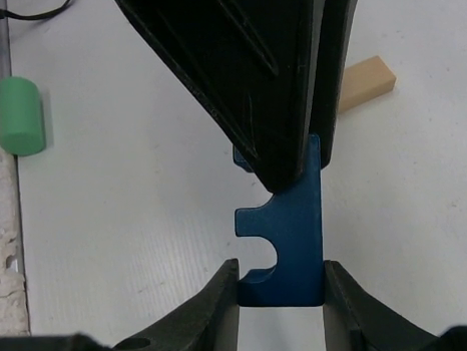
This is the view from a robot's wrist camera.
<question>Seen from the camera, does reaching the green block at (21, 124) from its right put the hand between the brown block at (368, 79) and the green block at (21, 124)?</question>
<answer>Yes</answer>
<question>Of the two sideways gaps around the green block at (21, 124), is the gap to the left border the smaller one?</question>
<answer>Yes</answer>
<question>The brown block at (368, 79) never gets reached by a sideways scan starting at the image centre if the scan goes which way, left or right?</question>
<answer>Left</answer>
